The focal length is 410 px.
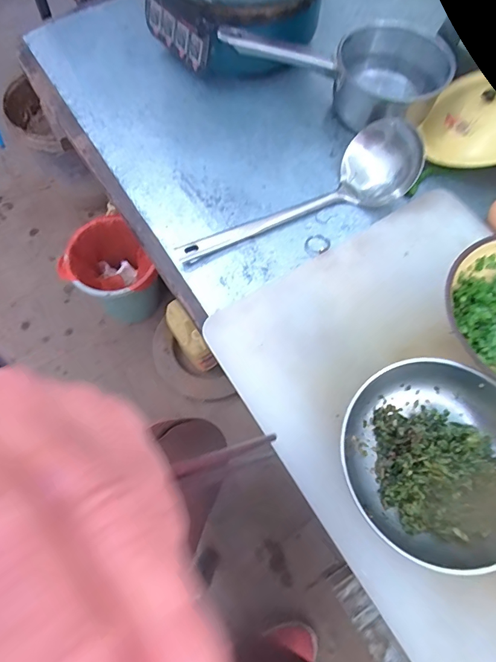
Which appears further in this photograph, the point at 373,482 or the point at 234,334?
the point at 234,334

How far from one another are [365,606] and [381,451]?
765mm

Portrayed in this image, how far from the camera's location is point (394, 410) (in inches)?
17.32

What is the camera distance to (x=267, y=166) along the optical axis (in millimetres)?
613

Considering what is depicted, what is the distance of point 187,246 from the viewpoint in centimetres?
53.7

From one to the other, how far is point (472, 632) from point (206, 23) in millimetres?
806

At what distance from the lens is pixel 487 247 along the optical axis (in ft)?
1.477

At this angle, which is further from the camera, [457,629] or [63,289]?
[63,289]

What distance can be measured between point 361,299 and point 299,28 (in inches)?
17.46

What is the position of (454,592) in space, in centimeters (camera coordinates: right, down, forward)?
(20.5, 25.9, 40.8)

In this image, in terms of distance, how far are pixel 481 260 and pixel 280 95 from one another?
16.52 inches

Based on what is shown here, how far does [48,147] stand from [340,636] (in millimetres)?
1399

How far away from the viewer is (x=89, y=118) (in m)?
0.640

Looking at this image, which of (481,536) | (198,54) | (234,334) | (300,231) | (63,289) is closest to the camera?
(481,536)

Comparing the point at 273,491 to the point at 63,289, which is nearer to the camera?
the point at 273,491

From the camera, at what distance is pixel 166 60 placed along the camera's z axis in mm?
689

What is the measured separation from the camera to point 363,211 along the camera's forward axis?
1.888ft

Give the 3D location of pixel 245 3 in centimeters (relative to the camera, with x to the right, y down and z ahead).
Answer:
(-0.4, -44.2, 55.8)

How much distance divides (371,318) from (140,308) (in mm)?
847

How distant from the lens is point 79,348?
1214mm

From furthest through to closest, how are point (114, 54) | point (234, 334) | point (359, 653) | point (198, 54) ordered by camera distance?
1. point (359, 653)
2. point (114, 54)
3. point (198, 54)
4. point (234, 334)

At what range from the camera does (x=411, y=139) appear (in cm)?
51.6

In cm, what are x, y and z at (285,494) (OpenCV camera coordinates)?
(9.4, 40.8, 103.2)
